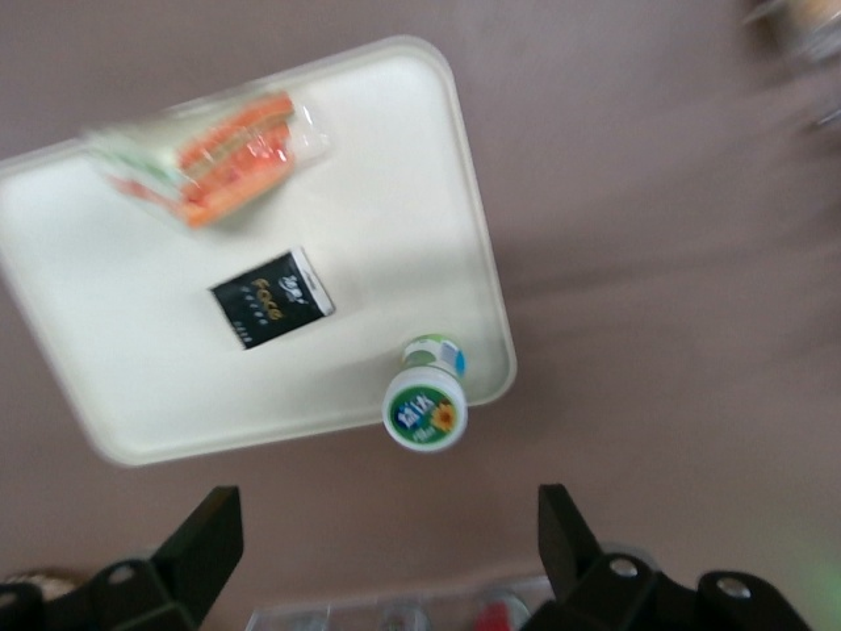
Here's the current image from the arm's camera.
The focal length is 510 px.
Right now, the small black packet is 0.243 m from the gripper tips.
